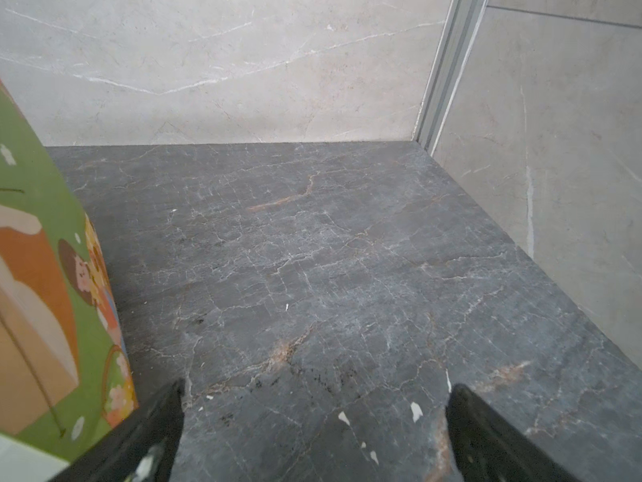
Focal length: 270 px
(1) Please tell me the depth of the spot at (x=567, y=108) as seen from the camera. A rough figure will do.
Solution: Close to 12 inches.
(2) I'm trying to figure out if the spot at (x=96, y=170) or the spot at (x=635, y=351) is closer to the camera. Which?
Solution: The spot at (x=635, y=351) is closer to the camera.
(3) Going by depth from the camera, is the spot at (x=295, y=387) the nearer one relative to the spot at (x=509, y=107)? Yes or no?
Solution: Yes.
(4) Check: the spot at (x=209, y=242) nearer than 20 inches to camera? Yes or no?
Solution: Yes.
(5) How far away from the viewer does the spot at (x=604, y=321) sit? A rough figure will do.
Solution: Looks like 11 inches.
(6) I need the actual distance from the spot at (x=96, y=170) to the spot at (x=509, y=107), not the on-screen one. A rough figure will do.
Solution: It comes to 22 inches.
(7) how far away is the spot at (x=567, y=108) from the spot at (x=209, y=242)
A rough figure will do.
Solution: Just about 16 inches.
